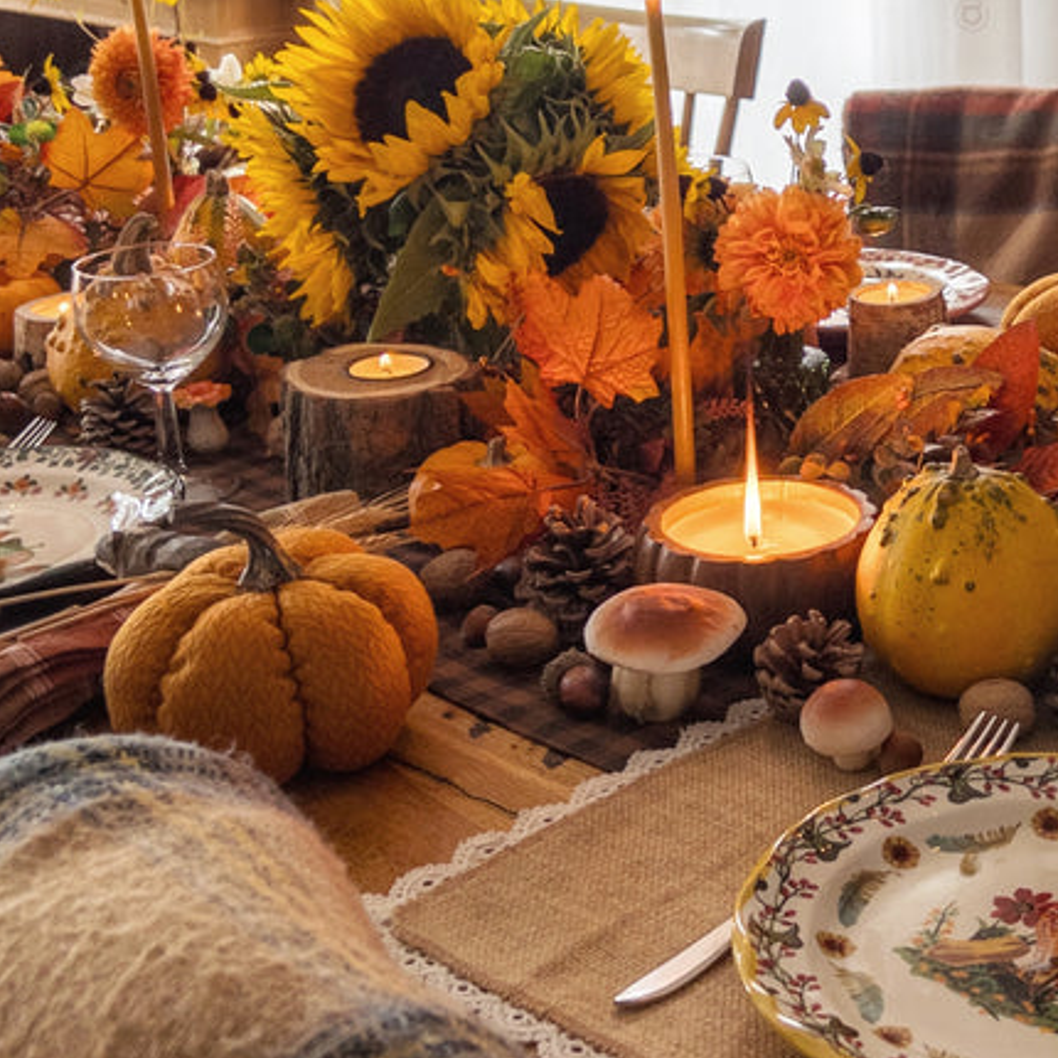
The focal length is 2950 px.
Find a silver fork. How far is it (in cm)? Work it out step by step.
Position in the image: (722, 936)
Opposite edges: (616, 1002), (1007, 719)
Size in pixels = √((1007 - 616)² + (1002 - 719)²) = 483 px
Actual size ≈ 19.7 cm
Depth = focal length · actual size / size in pixels = 2950 · 19.7 / 483 = 120.3 cm
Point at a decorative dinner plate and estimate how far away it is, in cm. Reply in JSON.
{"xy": [1056, 938], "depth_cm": 121.1}
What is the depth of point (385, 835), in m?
1.312
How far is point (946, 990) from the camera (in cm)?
117.6
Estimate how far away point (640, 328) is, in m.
1.547
